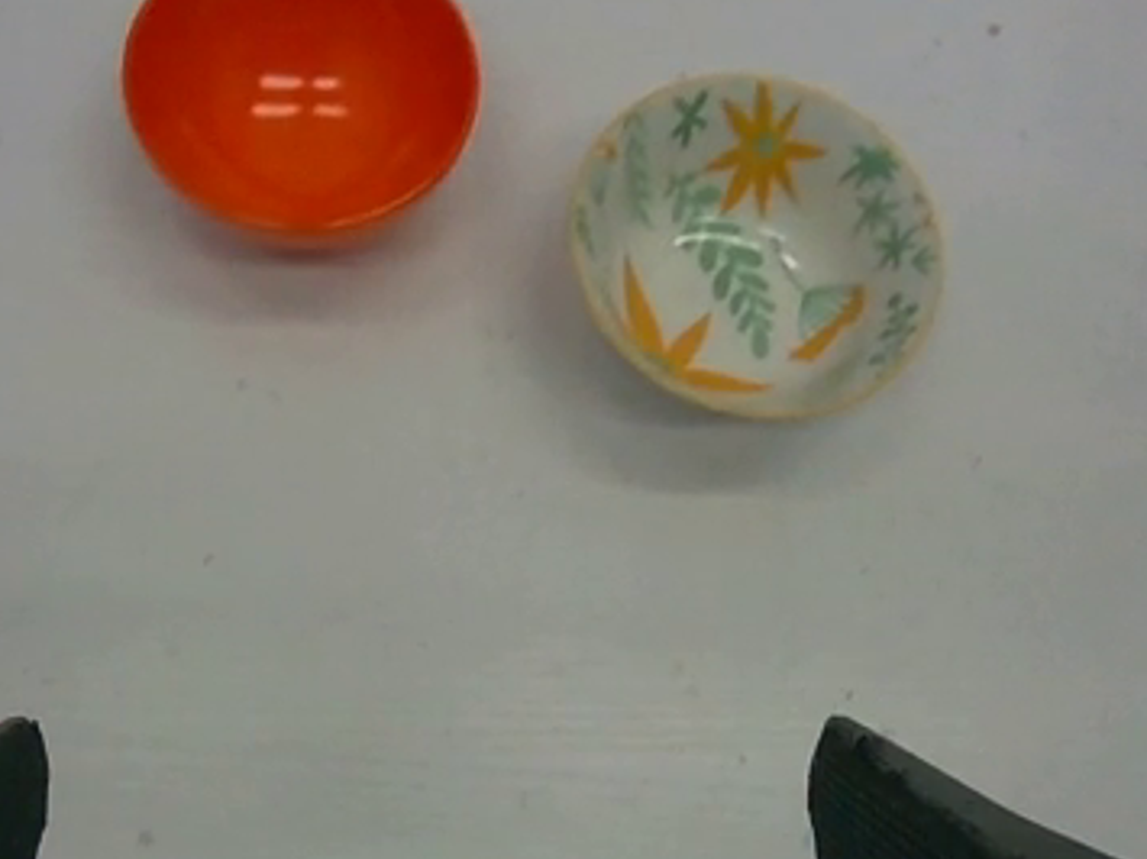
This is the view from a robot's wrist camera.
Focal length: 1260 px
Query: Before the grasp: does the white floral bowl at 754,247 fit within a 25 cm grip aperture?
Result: Yes
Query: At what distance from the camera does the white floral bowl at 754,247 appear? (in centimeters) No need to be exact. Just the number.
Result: 45
